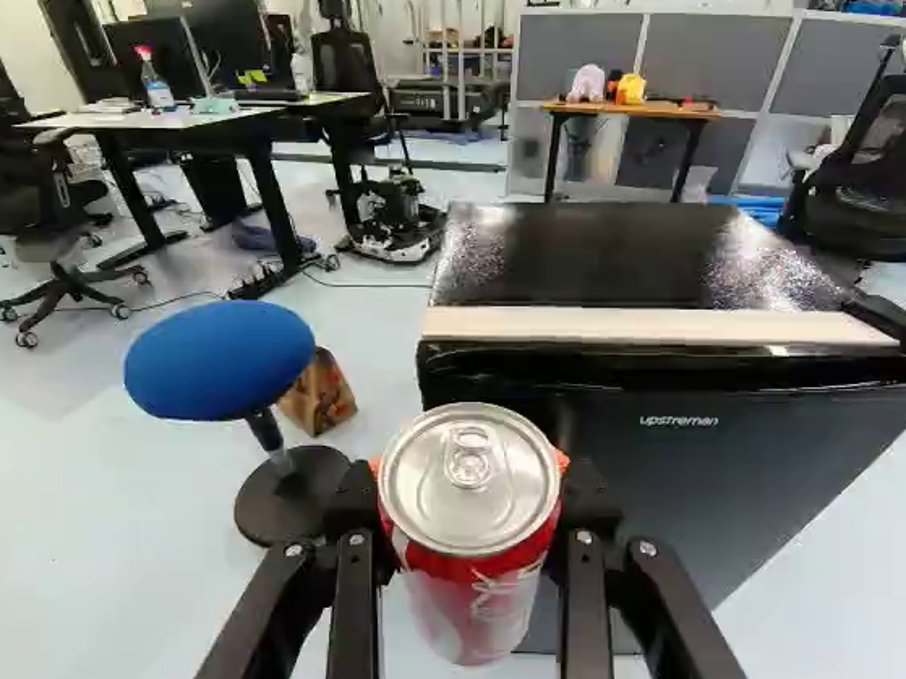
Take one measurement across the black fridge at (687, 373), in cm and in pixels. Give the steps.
True size ~ 60.3 cm
Edge pixels: (450, 209), (846, 484)
Size in the image = sqrt((846 - 450)**2 + (484 - 209)**2) = 482 px
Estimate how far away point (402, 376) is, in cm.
152.7
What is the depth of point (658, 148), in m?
2.765
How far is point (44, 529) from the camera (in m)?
1.047
